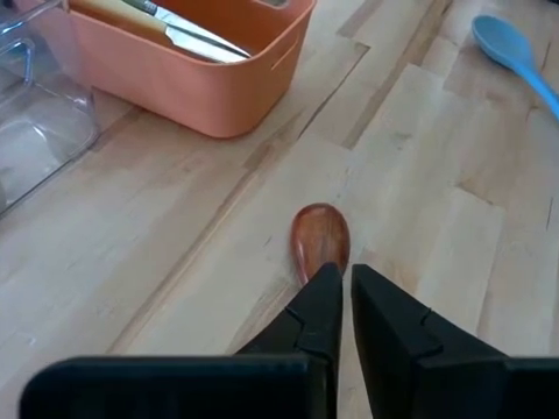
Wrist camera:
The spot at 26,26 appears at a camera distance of 0.268 m.
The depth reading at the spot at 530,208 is 0.288 m.
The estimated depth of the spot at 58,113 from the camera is 0.311 m.
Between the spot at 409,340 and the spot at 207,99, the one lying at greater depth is the spot at 207,99.
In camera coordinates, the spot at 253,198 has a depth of 0.278 m.
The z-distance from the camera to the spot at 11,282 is 0.233 m.
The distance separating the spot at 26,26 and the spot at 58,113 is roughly 0.065 m.
